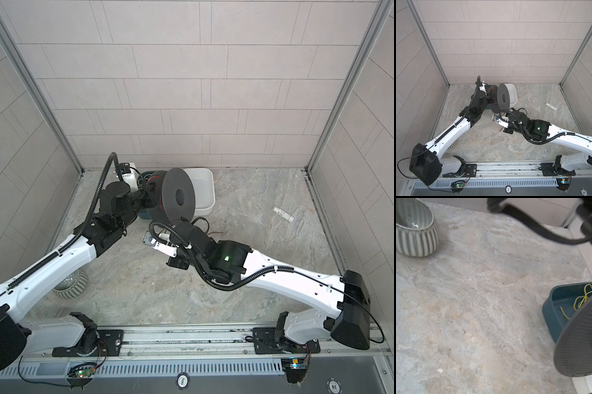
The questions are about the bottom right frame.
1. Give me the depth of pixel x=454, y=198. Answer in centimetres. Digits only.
58.4
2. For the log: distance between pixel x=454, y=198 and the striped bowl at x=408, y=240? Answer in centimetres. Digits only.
29.3
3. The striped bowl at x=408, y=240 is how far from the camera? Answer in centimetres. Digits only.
36.0
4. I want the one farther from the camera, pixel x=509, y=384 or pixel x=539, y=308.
pixel x=539, y=308
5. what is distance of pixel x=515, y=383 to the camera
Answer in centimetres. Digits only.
32.6
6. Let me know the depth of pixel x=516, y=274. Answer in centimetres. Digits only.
47.7
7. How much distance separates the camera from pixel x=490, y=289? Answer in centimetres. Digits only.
42.7
